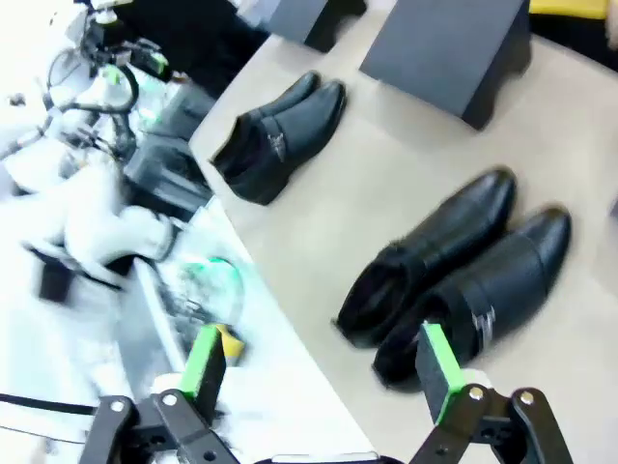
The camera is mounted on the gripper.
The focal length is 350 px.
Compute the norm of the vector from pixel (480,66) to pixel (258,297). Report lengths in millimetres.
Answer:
653 mm
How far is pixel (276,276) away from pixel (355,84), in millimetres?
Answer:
370 mm
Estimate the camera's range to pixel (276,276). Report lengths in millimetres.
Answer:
582 mm
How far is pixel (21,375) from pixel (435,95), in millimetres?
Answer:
2226 mm
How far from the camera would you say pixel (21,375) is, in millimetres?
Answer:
1371 mm
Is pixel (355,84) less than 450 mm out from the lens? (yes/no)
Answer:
no
